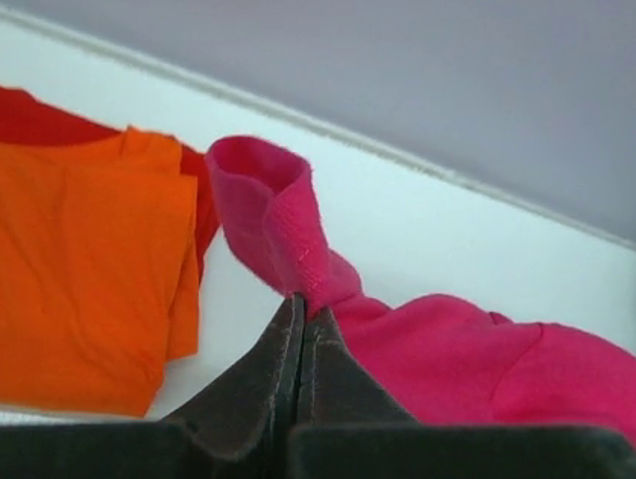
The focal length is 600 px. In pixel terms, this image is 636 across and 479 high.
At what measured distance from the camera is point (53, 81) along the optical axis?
547 millimetres

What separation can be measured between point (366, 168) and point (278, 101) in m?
0.12

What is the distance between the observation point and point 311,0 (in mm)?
506

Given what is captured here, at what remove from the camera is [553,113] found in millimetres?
579

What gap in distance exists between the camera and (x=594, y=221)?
73.1cm

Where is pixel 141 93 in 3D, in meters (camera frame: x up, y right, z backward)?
(0.140, -0.169, -0.575)

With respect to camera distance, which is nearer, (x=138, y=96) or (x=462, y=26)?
(x=462, y=26)

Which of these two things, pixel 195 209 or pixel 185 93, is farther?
pixel 185 93

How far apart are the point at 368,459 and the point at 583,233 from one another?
30.09 inches

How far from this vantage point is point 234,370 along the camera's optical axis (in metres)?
0.10

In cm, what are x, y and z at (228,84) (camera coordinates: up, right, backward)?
(15.9, -9.2, -61.4)

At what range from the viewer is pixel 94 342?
420mm

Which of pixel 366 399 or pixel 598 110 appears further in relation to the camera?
pixel 598 110

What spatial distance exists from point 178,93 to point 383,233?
24.8cm

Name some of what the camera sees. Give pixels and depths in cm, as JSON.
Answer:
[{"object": "red t-shirt", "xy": [0, 107], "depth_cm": 48.7}]

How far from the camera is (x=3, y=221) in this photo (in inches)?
16.97

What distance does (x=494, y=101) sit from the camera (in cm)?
57.7

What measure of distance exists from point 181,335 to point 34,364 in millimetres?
106
